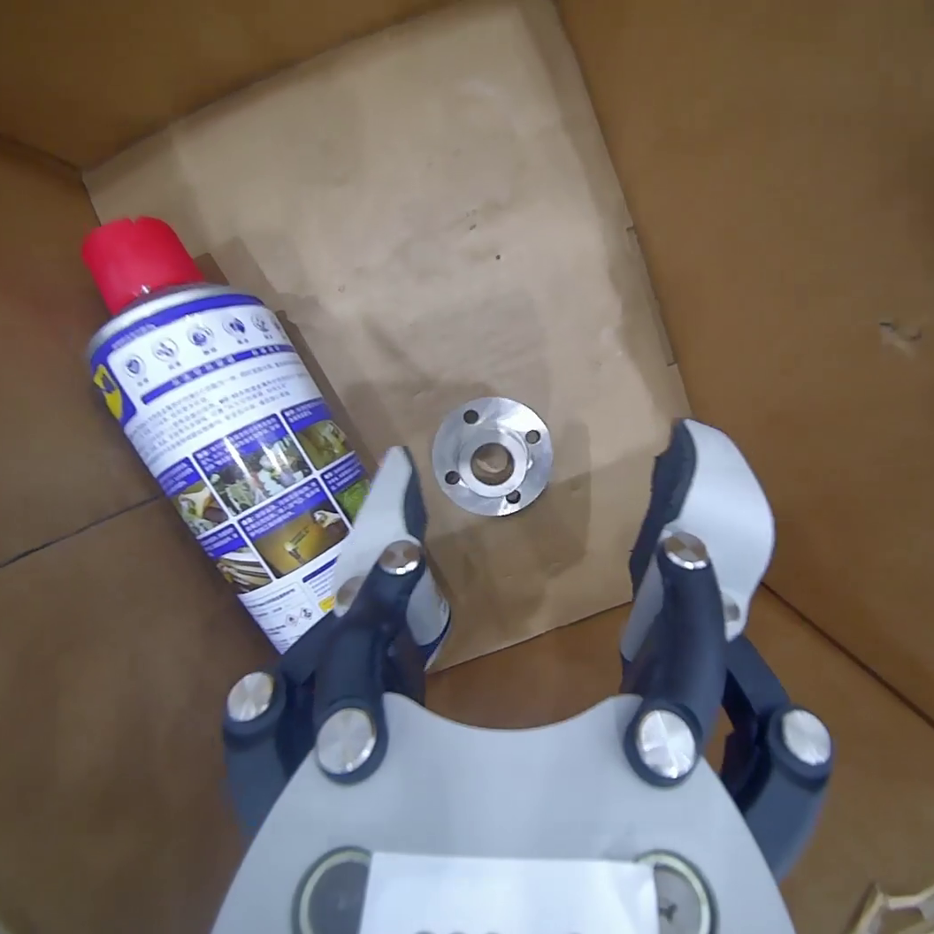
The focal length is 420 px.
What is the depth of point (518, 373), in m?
0.192
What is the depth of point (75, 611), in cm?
11.6
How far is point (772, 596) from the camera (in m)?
0.195
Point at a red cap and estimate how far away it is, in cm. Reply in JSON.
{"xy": [136, 257], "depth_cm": 13.6}
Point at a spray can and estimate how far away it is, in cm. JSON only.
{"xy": [203, 380], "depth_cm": 13.2}
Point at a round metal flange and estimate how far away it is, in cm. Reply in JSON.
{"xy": [490, 446], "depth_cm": 20.0}
